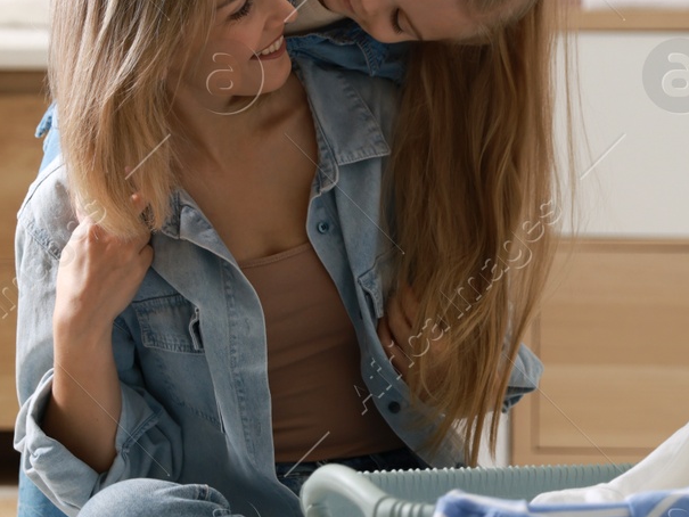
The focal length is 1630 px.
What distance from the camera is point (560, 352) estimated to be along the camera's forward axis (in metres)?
2.36

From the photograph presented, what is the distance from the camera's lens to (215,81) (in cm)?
118

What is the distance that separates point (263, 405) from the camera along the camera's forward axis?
121 cm

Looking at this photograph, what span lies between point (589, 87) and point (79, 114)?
136cm

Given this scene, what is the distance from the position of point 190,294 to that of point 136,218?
9 cm

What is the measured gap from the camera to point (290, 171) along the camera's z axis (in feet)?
4.13

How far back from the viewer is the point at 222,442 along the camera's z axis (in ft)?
4.06

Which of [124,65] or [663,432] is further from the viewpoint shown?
[663,432]

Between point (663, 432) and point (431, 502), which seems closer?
point (431, 502)

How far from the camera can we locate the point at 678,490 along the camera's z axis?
901mm

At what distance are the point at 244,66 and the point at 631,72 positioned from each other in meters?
1.27

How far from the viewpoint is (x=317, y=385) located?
126 centimetres

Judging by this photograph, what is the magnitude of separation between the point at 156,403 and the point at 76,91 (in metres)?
0.27

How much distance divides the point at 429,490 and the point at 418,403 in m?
0.13

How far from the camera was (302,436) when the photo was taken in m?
1.26

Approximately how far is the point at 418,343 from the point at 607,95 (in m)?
1.19

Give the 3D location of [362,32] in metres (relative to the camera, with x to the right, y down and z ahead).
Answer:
(0.01, -0.17, 1.27)

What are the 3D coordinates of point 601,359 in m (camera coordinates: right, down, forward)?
(0.37, 0.15, 2.35)

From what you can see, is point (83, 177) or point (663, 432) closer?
point (83, 177)

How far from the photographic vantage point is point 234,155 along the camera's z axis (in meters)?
1.26

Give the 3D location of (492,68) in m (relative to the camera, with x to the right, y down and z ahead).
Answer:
(0.11, -0.14, 1.24)
